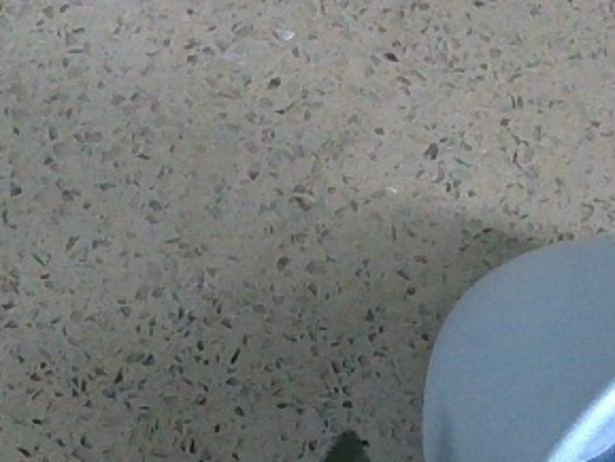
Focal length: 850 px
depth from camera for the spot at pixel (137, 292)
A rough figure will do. 18 centimetres.
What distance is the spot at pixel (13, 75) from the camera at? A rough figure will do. 19 centimetres.
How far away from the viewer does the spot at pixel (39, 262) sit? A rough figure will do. 18 centimetres.
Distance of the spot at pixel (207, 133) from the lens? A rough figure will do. 19 centimetres.
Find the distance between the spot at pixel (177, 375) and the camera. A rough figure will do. 18 centimetres.
